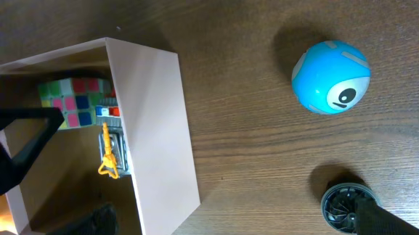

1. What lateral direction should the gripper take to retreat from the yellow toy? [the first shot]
Right.
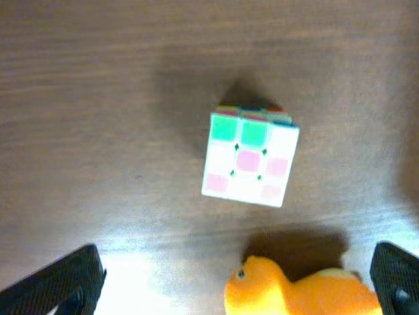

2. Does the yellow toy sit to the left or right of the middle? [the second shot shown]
Right.
